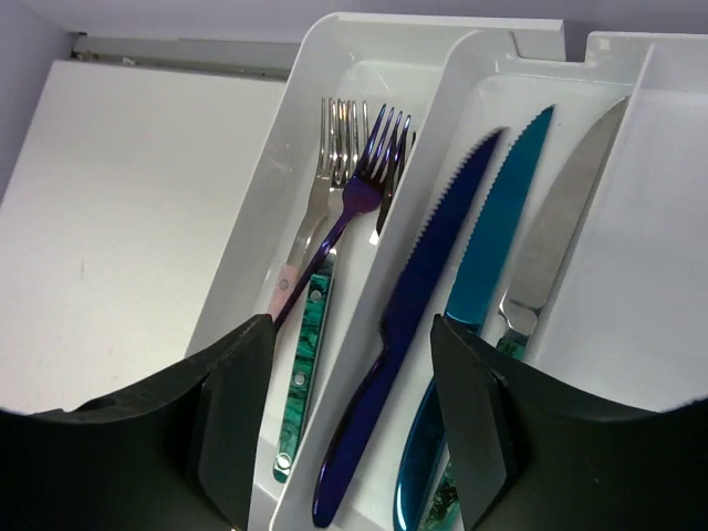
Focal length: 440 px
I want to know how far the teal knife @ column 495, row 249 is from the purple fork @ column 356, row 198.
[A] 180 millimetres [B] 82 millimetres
[B]
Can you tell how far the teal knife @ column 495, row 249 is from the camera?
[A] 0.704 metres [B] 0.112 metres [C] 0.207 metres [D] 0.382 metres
[C]
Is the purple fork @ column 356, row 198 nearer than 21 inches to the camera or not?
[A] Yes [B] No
[A]
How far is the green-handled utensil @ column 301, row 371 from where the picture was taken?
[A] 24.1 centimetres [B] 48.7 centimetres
[A]
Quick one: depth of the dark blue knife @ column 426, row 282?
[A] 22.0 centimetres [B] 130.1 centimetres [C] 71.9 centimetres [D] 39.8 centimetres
[A]
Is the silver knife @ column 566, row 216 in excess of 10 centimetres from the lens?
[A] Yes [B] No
[A]
